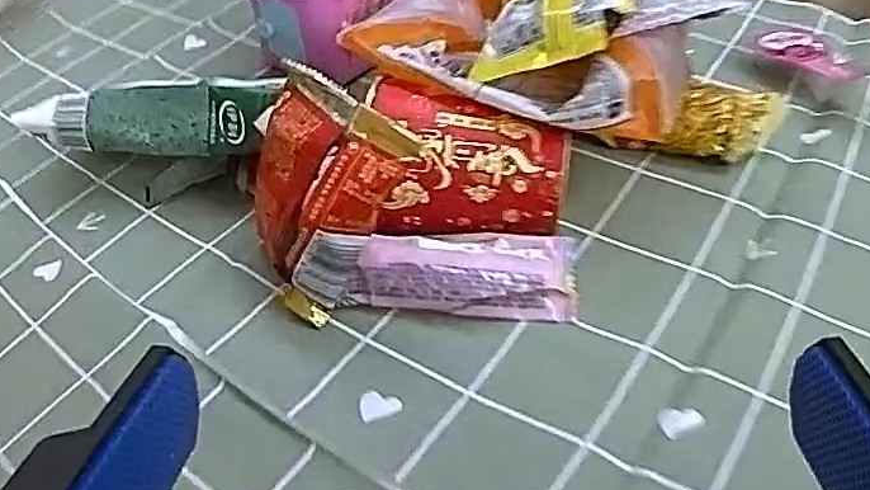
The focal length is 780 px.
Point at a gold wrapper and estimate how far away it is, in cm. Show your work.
Pixel: (720, 119)
Edges: (713, 163), (728, 83)
Size in the image = √((728 − 713)² + (163 − 83)²) = 81 px
Real size ≈ 4.0 cm
Distance from the camera = focal length × real size ÷ size in the image = 780 × 4.0 ÷ 81 = 38.5 cm
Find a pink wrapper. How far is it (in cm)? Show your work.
Pixel: (448, 273)
Edges: (293, 271), (573, 280)
Size in the image = √((573 − 293)² + (280 − 271)²) = 280 px
Real size ≈ 11.1 cm
Distance from the camera = focal length × real size ÷ size in the image = 780 × 11.1 ÷ 280 = 30.9 cm
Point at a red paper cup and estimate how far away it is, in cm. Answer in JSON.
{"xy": [436, 161], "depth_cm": 30.8}
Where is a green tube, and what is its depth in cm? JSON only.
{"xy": [155, 119], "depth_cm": 35.0}
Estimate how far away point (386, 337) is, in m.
0.298
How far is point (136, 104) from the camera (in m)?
0.348
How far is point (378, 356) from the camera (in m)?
0.290
